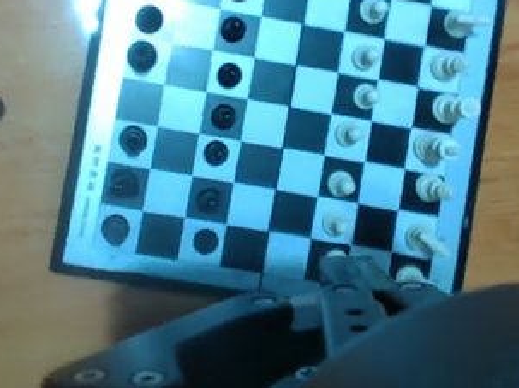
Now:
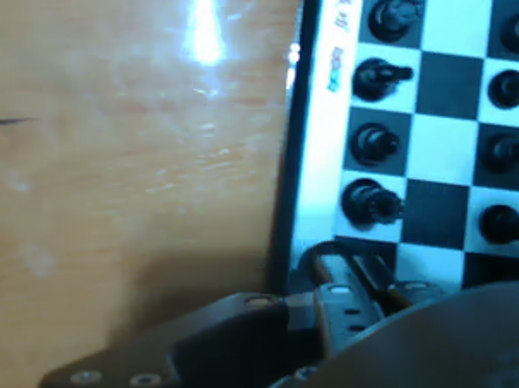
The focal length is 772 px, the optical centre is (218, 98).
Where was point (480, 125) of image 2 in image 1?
[221, 10]
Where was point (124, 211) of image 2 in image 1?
out of view
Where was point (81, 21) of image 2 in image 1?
out of view
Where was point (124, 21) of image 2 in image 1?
out of view
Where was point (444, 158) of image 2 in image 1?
[195, 31]
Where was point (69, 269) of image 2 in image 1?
out of view
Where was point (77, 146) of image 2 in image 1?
out of view
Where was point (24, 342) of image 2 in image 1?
out of view
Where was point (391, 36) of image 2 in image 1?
out of view
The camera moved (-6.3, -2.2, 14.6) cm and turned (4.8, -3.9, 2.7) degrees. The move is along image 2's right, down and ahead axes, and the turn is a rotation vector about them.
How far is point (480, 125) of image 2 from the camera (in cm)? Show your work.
Match in image 1: (221, 10)
Lens distortion: small
Without the rotation = (221, 10) rotated by (-4.8, 3.9, -2.7) degrees = (271, 74)
Shift in x = 271 - 480 = -209 px
Pixels from centre = 271 - 218 = 53 px
Depth = (focal length · move right - pixels from centre · move ahead) / shift = (772 · (-6.3) - 53 · 14.6) / (-209) = (-4863.6 - 773.8) / (-209) = -5637.4 / (-209) = 27.0 cm
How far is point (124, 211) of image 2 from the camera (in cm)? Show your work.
Match in image 1: out of view, so can't triangulate
Depth by eye ≈ 27.7 cm
